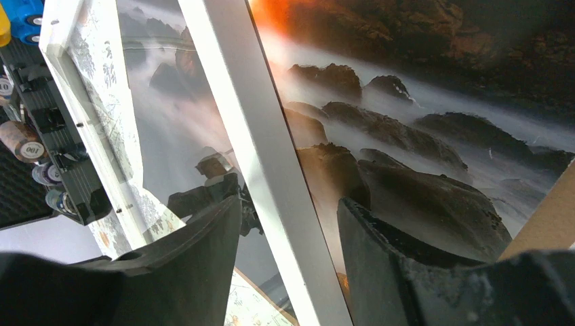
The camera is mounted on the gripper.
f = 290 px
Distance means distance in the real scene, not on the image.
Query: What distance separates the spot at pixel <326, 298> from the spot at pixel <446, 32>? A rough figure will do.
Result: 14 cm
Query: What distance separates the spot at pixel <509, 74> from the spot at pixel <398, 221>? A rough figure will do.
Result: 7 cm
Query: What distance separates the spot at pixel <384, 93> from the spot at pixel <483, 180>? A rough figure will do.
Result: 5 cm
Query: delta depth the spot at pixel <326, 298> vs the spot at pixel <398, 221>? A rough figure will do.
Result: 4 cm
